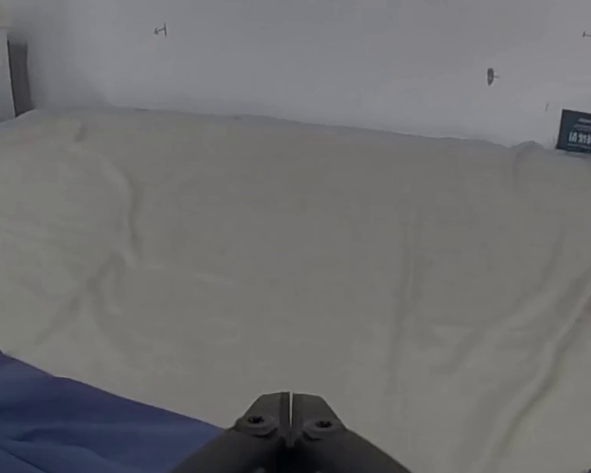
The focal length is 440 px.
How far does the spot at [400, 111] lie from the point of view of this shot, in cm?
115.6 cm
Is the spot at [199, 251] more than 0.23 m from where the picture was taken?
yes
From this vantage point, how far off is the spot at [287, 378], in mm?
348 mm
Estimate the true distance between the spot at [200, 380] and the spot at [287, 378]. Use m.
0.072 m
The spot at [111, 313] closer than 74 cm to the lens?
yes
